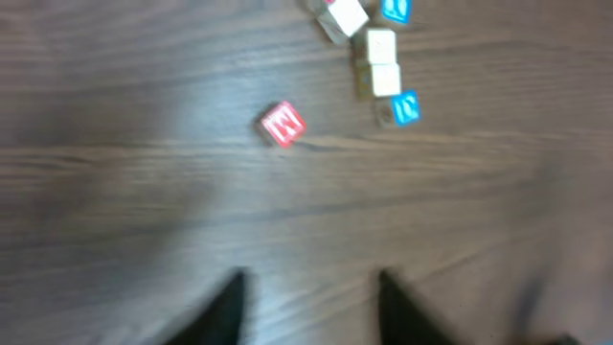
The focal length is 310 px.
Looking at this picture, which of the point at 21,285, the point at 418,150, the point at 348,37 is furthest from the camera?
the point at 418,150

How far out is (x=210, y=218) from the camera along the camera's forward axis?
288mm

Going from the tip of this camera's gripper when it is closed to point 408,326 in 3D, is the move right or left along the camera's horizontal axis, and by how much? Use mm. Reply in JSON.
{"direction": "right", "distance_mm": 21}

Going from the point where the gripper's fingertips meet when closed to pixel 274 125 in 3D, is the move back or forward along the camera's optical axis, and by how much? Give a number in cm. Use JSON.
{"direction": "forward", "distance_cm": 17.2}

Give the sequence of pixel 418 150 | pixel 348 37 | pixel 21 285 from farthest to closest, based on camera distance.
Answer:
pixel 418 150
pixel 348 37
pixel 21 285

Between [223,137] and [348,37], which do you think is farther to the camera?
[348,37]

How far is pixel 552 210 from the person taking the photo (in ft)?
1.591

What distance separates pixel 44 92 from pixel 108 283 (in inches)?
6.30

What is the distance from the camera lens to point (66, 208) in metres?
0.245

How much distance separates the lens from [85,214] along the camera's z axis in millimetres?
250

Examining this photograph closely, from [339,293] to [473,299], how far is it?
22.6cm

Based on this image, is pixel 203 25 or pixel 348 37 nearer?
pixel 203 25

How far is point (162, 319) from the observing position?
285 millimetres

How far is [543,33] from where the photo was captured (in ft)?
1.376

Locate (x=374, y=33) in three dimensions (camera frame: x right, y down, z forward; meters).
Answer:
(0.062, -0.132, 0.291)

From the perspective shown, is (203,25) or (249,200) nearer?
(203,25)

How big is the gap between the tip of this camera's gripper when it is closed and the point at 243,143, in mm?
212

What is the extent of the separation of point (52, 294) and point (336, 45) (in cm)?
33.2

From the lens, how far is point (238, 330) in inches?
2.79

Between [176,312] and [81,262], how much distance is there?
0.093m

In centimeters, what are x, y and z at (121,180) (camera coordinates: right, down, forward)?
(-15.5, 0.6, 25.6)

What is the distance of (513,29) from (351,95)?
25.6 centimetres

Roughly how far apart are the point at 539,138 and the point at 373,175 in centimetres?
28.9

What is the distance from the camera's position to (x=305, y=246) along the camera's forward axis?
33.0cm

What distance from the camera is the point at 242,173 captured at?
0.293m

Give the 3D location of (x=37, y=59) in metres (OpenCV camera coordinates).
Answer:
(-0.197, -0.083, 0.225)

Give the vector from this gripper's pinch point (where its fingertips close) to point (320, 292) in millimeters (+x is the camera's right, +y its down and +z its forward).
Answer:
(15, 99, 251)
